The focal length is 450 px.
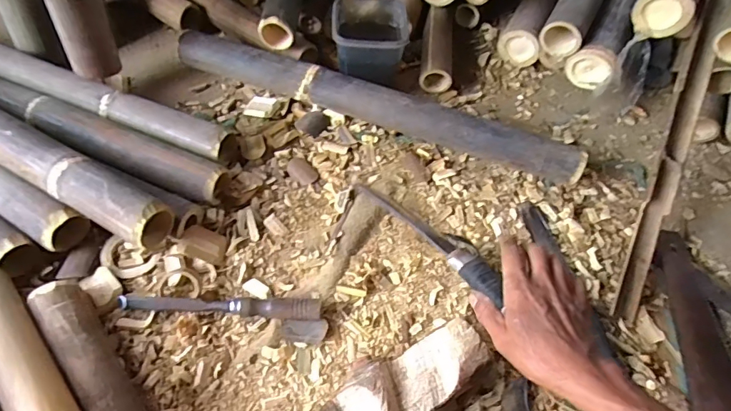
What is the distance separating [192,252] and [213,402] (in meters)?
0.182

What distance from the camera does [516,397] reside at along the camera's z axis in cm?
51.3

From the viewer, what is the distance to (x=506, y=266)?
0.474 metres

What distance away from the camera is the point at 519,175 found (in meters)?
0.687

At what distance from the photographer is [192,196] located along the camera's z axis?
1.995ft

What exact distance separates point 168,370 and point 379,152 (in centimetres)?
40.5

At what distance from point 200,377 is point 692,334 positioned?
23.41 inches

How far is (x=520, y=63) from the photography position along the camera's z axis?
2.632 ft

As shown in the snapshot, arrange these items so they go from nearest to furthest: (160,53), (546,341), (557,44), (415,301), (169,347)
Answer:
(546,341), (169,347), (415,301), (557,44), (160,53)

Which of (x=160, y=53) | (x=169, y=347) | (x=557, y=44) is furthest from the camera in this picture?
(x=160, y=53)

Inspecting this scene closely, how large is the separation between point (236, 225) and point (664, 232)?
0.606 metres

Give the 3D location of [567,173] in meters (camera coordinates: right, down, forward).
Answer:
(0.283, -0.046, 0.636)

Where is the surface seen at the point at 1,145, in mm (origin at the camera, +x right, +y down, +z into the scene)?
(-445, -73, 554)

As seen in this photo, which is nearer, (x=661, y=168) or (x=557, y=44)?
(x=661, y=168)

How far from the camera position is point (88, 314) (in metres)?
0.514

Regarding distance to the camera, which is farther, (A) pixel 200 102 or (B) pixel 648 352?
(A) pixel 200 102

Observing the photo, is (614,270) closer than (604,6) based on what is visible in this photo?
Yes

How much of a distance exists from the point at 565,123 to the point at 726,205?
259mm

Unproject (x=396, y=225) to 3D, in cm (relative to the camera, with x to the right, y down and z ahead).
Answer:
(4.3, 2.7, 63.5)

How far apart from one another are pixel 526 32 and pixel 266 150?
0.477 meters

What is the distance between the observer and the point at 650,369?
1.775ft

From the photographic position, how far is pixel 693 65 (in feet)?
2.065

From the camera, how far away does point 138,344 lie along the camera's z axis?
0.530 meters
